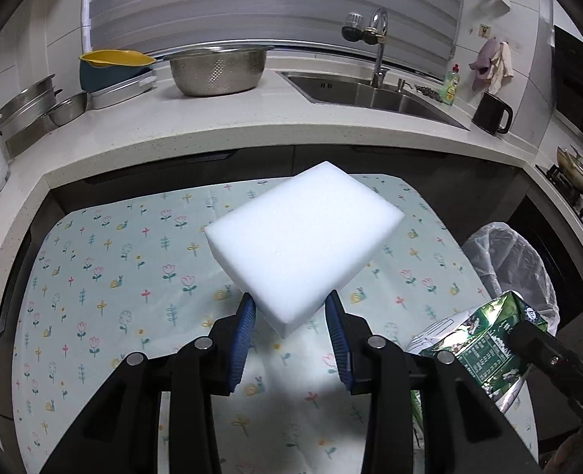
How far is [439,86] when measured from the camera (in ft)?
2.889

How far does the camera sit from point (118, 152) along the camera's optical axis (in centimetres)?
29.3

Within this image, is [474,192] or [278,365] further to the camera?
[474,192]

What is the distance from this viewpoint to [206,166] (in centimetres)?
37.1

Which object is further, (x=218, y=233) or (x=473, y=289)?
(x=473, y=289)

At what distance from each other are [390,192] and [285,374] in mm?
312

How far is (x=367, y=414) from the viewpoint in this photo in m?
0.155

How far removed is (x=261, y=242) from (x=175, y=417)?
0.288 ft

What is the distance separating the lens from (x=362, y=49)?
0.756 m

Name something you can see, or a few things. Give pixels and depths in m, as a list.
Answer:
- stone counter [248, 117]: 0.362 m
- white foam block [304, 243]: 0.118 m

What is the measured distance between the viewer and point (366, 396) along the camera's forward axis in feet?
0.546

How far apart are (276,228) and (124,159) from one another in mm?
346

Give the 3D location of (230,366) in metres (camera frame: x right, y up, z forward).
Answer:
(-0.020, -0.043, 0.068)

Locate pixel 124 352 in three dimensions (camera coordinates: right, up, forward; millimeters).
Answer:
(-163, -113, 170)

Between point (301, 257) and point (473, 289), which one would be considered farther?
point (473, 289)

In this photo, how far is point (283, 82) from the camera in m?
0.567

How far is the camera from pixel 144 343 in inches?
7.11

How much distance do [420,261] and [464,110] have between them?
3.681ft
